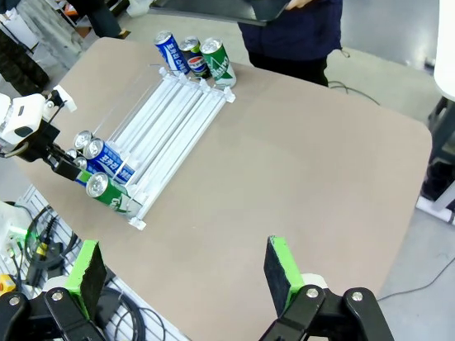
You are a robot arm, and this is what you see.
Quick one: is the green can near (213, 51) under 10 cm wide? Yes.
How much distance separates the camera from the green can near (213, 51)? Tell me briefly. 63.4 cm, roughly.
